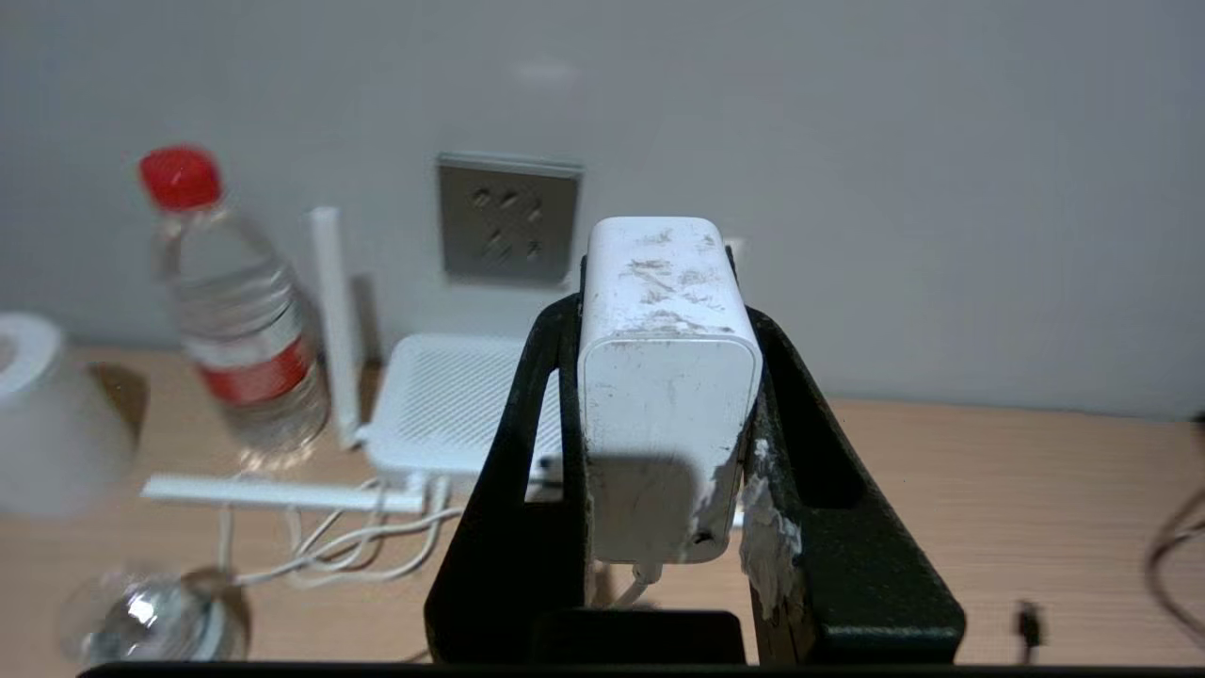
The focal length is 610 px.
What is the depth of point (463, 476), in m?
0.419
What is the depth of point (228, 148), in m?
0.369
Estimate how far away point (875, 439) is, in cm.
51.3
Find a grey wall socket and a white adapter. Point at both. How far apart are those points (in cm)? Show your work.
Grey wall socket: pixel (506, 218), depth ~ 40.4 cm
White adapter: pixel (664, 377), depth ~ 9.6 cm
Offset in the image plane ~ 11.5 cm
Depth offset = 40.4 - 9.6 = 30.8 cm
Straight-line distance = sqrt(offset in the image plane**2 + depth offset**2) = sqrt(11.5**2 + 30.8**2) = 32.9 cm
